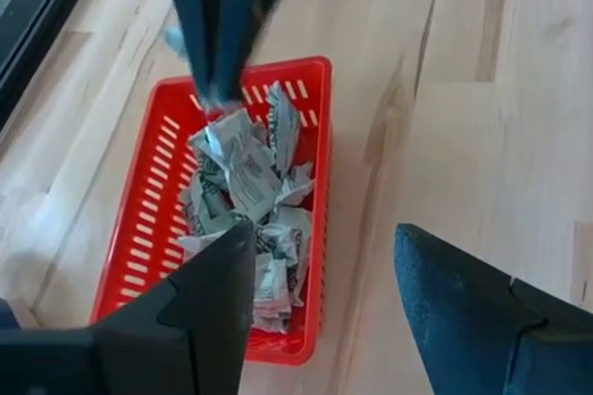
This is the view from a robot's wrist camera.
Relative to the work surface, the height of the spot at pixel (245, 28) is 0.124 m.
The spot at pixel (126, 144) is 0.000 m above the work surface.
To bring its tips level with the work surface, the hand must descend 0.127 m.
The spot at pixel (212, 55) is 0.121 m above the work surface.
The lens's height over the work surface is 0.231 m.
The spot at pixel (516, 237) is 0.000 m above the work surface.
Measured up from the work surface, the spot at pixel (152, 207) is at 0.038 m.
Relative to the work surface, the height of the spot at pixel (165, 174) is 0.035 m.
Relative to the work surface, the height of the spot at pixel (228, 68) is 0.118 m.
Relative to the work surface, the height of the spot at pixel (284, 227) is 0.035 m.
